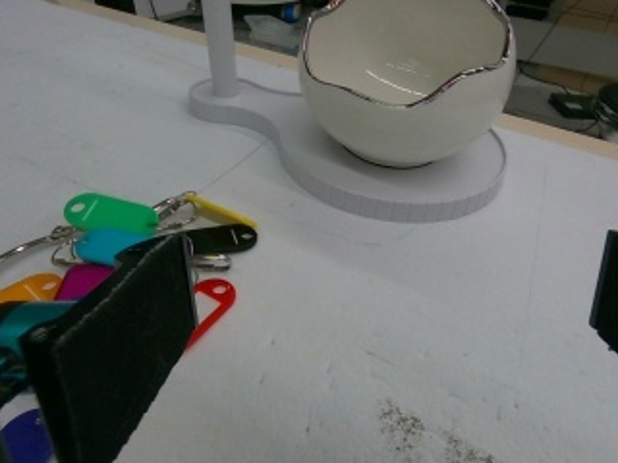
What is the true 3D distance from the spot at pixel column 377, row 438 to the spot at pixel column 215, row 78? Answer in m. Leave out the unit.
0.29
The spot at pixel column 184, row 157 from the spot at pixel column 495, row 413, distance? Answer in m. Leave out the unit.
0.25
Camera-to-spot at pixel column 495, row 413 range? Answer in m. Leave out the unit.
0.17
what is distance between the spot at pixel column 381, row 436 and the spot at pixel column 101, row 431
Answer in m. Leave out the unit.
0.12
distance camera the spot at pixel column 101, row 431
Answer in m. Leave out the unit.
0.06
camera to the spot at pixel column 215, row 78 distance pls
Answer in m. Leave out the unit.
0.34
